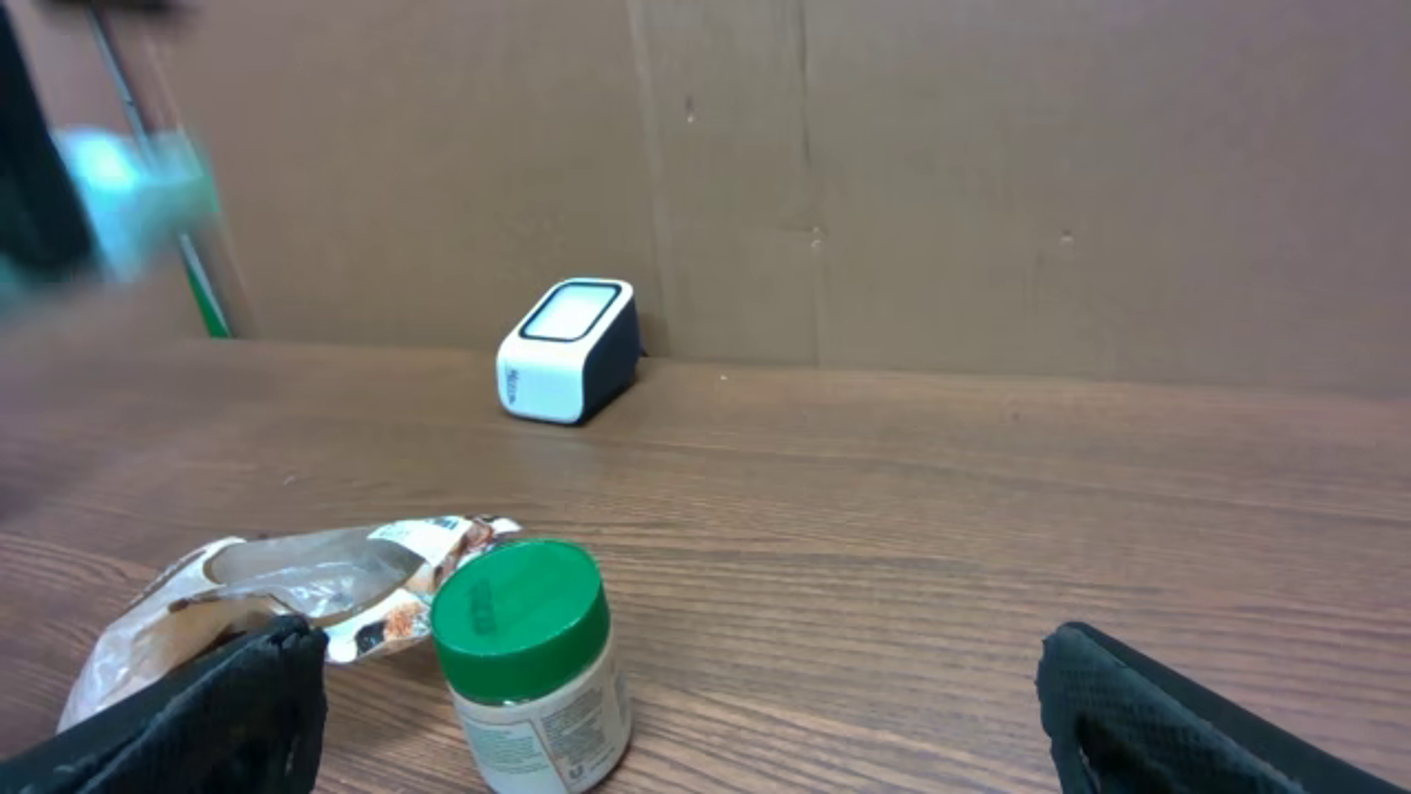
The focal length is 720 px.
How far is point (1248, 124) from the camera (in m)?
0.465
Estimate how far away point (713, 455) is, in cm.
52.6
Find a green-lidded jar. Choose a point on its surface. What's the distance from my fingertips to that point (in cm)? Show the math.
Where the fingertips would meet: pixel (697, 656), depth ~ 9.5 cm
Green-lidded jar: pixel (521, 616), depth ~ 26.2 cm
Ahead = object depth - fingertip depth = 26.2 - 9.5 = 16.7 cm
Right of the fingertips ~ -6.5 cm
Down from the fingertips ~ 4.7 cm
Straight-line distance = sqrt(ahead**2 + right**2 + down**2) = sqrt(16.7**2 + (-6.5)**2 + 4.7**2) = 18.5 cm
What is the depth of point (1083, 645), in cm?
8.6
